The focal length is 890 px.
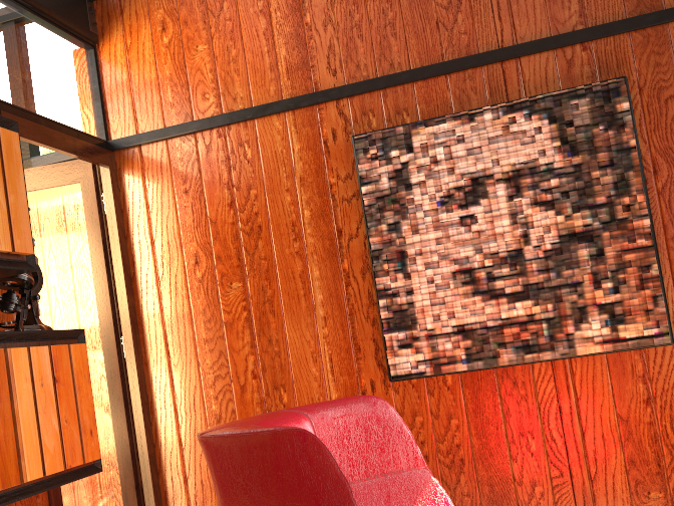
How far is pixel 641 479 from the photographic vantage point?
115 inches

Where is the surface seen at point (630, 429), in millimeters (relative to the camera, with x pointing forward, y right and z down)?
(2932, 946, 571)

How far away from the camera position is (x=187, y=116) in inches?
133

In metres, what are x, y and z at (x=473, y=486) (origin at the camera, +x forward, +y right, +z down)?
(3.03, 0.46, 0.79)

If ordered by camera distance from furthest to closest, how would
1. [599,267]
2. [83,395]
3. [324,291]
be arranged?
[324,291] → [599,267] → [83,395]

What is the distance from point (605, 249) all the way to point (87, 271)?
1.86 m

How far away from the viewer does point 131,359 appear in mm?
3287

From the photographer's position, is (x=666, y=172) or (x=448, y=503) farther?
(x=666, y=172)

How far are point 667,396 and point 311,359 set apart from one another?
1.18 m

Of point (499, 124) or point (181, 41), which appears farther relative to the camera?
point (181, 41)

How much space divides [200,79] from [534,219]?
4.39 feet

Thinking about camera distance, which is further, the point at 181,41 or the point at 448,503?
the point at 181,41

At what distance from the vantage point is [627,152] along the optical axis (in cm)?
293

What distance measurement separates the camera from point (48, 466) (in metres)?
2.07

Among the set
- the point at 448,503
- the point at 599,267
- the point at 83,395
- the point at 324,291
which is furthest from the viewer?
the point at 324,291

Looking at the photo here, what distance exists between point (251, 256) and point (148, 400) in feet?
2.23

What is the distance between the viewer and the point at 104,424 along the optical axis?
329 cm

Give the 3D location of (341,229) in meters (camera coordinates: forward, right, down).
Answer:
(3.20, 0.01, -0.08)

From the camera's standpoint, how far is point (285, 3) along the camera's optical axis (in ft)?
10.8

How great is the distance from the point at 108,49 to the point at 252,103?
643 mm

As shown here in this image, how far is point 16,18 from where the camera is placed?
116 inches

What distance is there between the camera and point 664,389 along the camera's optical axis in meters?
2.92

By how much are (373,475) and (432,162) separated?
1.61m
